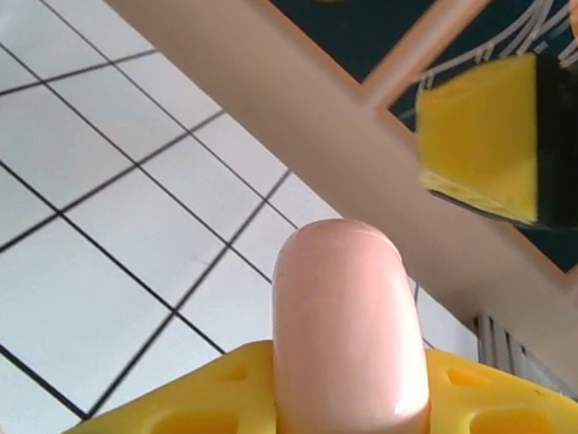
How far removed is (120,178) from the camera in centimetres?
45.7

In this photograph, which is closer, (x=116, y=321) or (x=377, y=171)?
(x=116, y=321)

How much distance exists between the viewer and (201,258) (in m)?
0.455

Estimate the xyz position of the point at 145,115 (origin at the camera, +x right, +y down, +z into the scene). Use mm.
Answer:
(-133, -95, 539)

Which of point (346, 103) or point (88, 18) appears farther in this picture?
point (346, 103)

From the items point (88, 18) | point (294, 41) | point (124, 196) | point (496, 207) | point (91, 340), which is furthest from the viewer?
point (294, 41)

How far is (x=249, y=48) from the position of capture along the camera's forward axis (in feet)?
2.264

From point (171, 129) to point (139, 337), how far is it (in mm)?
240

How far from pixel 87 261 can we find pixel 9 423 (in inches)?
4.57

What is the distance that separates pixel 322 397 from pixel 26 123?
1.379 ft

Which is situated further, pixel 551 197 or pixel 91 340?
pixel 91 340

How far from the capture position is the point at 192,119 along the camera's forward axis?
1.929 feet

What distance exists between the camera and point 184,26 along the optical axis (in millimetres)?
701

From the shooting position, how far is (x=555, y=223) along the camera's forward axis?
0.198 metres

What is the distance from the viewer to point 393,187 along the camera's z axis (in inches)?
27.92

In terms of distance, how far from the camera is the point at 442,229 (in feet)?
2.339

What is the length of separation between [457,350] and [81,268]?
411 mm

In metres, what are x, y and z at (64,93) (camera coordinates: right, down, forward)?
(-0.185, -0.103, 0.482)

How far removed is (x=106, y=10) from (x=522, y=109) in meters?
0.558

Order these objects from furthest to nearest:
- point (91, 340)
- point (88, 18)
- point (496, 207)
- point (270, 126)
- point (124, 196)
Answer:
1. point (270, 126)
2. point (88, 18)
3. point (124, 196)
4. point (91, 340)
5. point (496, 207)

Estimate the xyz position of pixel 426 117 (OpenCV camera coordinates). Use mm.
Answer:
(41, -29, 165)

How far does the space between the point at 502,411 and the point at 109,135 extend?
0.458 metres

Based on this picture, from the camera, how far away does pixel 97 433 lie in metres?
0.070
